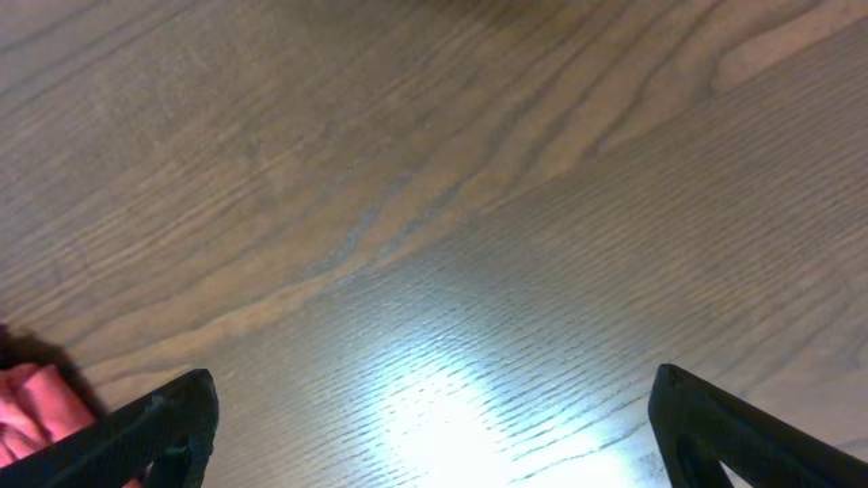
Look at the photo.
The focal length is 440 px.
sideways + vertical offset from gripper axis to the cloth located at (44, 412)
Give it in millimeters. Tell me briefly.
258mm left and 153mm down, roughly.
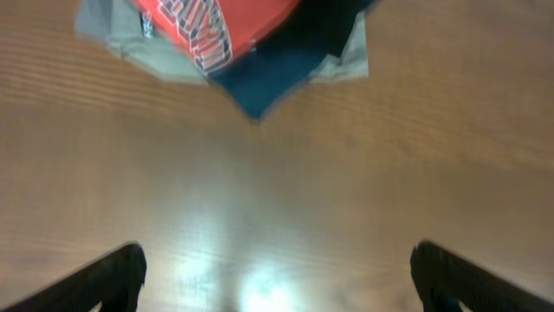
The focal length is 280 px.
sideways + vertical offset from gripper axis to the red-orange T-shirt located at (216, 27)
Give it in millimeters. Tell me briefly.
53mm left and 66mm up, roughly.
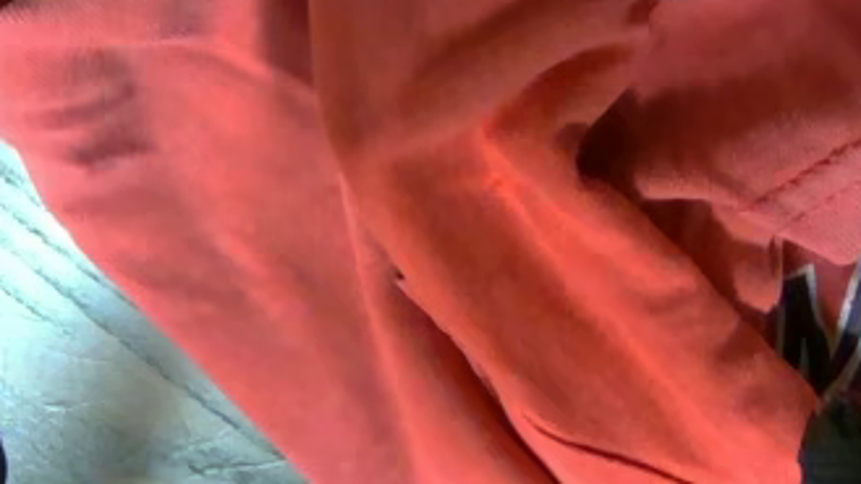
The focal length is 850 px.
sideways + vertical offset from gripper axis to the cloth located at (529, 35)
Give it in millimeters. Tell me briefly.
21mm right and 27mm up, roughly.
